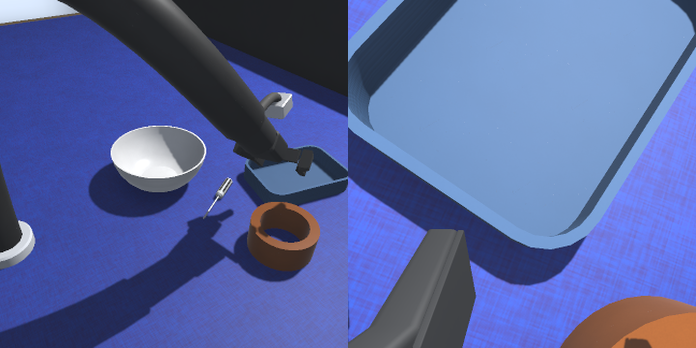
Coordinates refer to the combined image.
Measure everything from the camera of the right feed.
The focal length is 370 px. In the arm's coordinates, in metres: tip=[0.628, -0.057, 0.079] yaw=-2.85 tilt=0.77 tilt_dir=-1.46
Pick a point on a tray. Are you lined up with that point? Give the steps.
Tray: pixel (521, 99)
Spot straight below the gripper: (553, 254)
Error right in the image: about -0.018 m
Error up in the image: about 0.078 m
Image right, in the arm's axes = (cos(yaw), sin(yaw)) = (cos(-2.85), sin(-2.85)) = (-0.958, -0.287)
Image up, in the arm's axes = (-sin(yaw), cos(yaw)) = (0.287, -0.958)
Move = error right * image right + error up * image up = -0.018 * (-0.958, -0.287) + 0.078 * (0.287, -0.958) = (0.040, -0.070) m
Goal = tip + move = (0.628, -0.057) + (0.040, -0.070) = (0.668, -0.127) m
Distance to move = sqrt(0.040^2 + (-0.070)^2) = 0.081 m
Lined up (within 0.02 m)? 0.081 >= 0.02, so no
